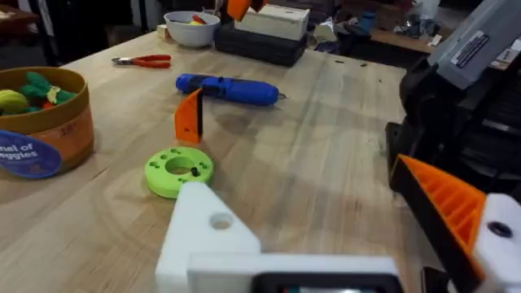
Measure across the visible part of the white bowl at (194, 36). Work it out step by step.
Physical span ~ 12.6 cm
Edges: (168, 29), (215, 29)
Span in the image = 215 - 168 = 47 px
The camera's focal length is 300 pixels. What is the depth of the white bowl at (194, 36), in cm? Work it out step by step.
Depth = focal length * physical span / span in the image = 300 * 12.6 / 47 = 80.4 cm
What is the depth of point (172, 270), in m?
0.109
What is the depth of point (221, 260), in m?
0.100
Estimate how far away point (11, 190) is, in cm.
35.4
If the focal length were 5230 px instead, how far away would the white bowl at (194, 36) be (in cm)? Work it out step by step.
Depth = focal length * physical span / span in the image = 5230 * 12.6 / 47 = 1402.1 cm
